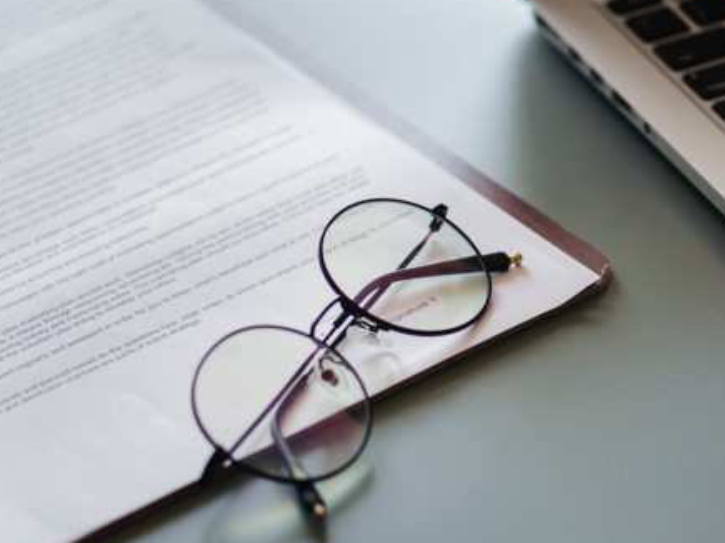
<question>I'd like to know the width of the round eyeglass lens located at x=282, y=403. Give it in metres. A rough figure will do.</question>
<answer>0.05 m.</answer>
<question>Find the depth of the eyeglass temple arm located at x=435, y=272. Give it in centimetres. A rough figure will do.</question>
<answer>37 cm.</answer>
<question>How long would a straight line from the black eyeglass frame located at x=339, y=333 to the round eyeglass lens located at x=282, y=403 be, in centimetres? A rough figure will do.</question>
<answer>3 cm.</answer>
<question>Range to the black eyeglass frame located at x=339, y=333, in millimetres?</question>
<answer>363 mm.</answer>
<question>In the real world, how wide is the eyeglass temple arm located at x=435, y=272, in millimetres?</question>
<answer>4 mm.</answer>
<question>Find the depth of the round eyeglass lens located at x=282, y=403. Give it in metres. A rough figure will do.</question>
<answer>0.34 m.</answer>
